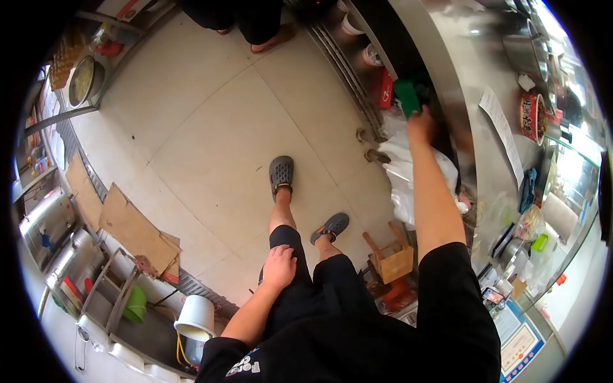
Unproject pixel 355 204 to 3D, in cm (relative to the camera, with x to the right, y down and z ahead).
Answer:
(25.6, 4.4, 117.7)

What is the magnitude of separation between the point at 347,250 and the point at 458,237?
110.2 cm

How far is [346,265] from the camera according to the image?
757 millimetres

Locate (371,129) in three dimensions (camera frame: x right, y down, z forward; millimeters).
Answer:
(259, -298, 809)

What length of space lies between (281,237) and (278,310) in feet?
0.98

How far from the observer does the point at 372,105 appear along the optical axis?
2.459 feet

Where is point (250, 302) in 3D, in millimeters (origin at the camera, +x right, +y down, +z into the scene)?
(-147, 249, 401)

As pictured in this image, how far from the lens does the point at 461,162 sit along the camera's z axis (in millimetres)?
320

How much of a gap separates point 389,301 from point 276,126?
1492 millimetres

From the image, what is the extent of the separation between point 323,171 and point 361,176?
0.23 metres

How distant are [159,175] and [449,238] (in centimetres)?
125.7

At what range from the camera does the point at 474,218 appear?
363 millimetres

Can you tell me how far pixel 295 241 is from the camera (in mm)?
698

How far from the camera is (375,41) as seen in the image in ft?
1.35

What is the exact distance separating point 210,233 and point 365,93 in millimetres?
1138

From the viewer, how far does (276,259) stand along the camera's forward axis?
1.689 ft

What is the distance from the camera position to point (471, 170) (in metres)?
0.30

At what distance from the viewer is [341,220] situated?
1.17 meters
